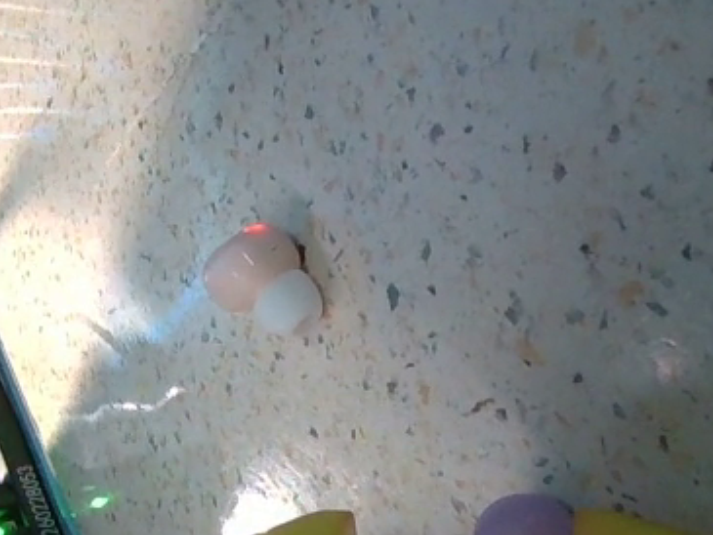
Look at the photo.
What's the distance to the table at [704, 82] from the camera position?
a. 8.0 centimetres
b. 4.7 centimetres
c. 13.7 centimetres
a. 8.0 centimetres

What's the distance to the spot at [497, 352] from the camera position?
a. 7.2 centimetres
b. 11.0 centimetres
b. 11.0 centimetres

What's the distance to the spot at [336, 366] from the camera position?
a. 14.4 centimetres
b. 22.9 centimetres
a. 14.4 centimetres

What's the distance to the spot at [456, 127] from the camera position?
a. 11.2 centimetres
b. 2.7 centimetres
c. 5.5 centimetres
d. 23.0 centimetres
a. 11.2 centimetres

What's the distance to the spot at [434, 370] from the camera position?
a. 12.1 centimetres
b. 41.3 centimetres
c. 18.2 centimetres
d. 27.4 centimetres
a. 12.1 centimetres

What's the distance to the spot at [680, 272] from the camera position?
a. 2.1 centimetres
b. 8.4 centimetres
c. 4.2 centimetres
b. 8.4 centimetres

